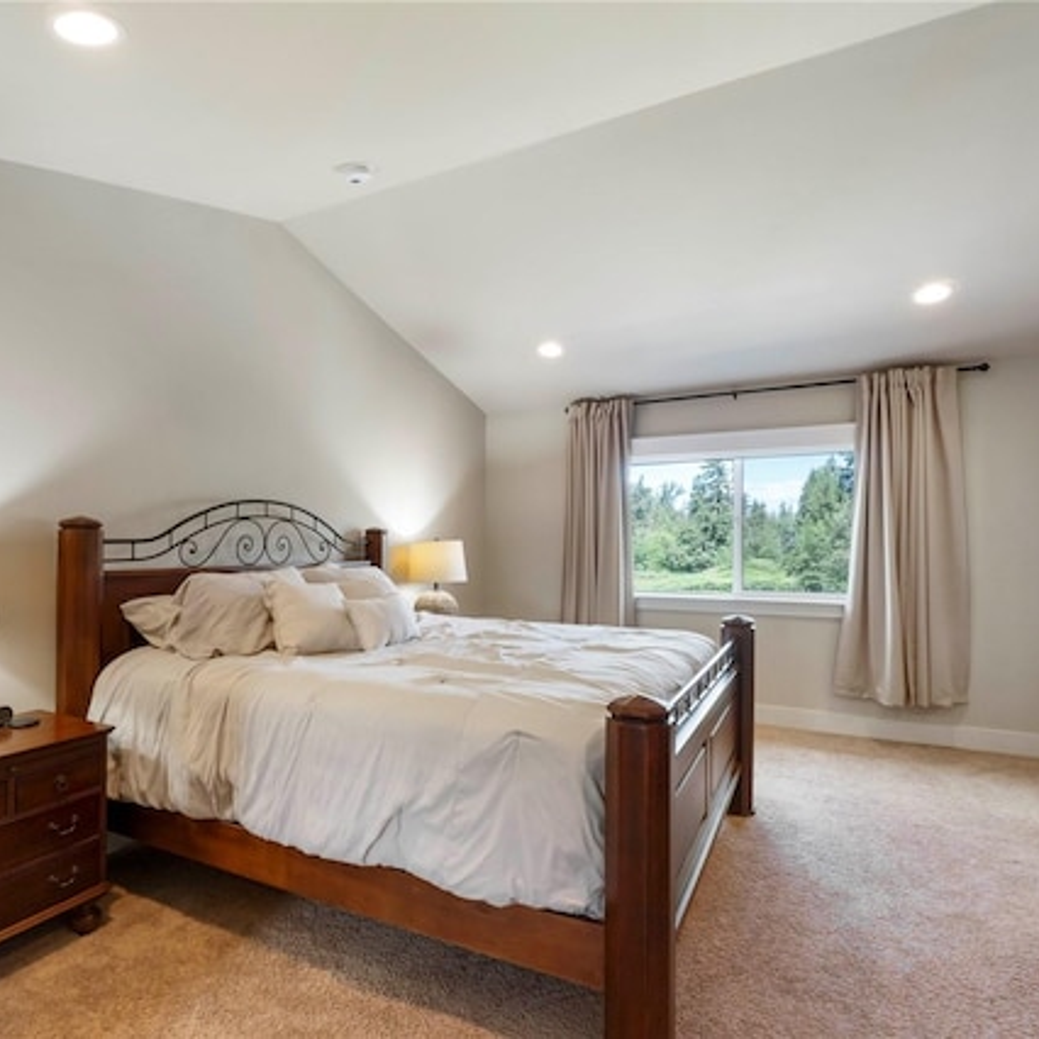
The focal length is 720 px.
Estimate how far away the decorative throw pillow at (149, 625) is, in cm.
293.2
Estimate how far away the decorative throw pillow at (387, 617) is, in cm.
319.3
